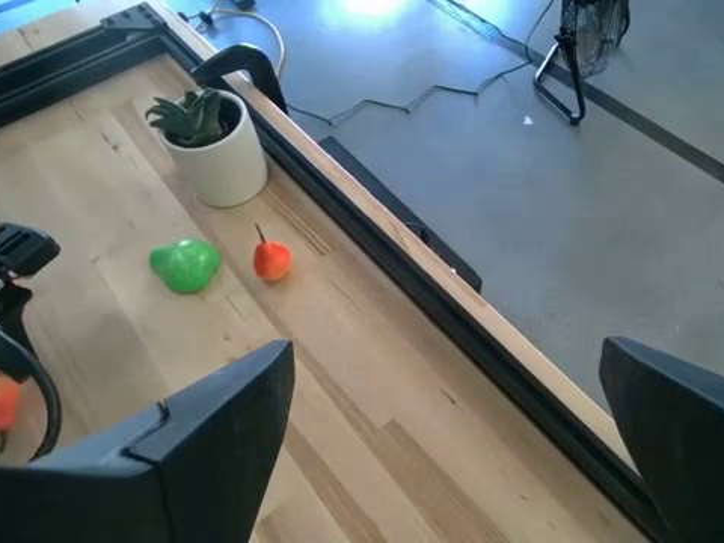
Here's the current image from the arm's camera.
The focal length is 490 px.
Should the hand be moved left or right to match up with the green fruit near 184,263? left
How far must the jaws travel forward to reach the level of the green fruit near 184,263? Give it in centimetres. 28.0 cm
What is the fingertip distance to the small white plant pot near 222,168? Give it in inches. 14.4 in
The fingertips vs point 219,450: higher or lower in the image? higher
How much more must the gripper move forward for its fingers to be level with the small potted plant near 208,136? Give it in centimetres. 32.8 cm
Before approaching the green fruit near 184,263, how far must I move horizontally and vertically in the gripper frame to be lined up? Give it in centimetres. 19.6 cm left and 7.8 cm down
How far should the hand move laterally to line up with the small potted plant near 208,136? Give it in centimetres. 18.2 cm left
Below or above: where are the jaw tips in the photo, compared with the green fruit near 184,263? below
